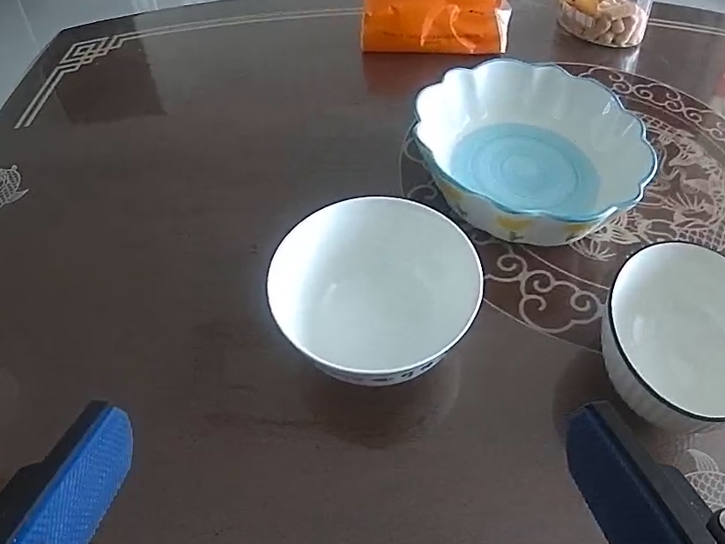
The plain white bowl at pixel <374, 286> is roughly 0.109m across.
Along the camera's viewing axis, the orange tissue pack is 0.485m out.
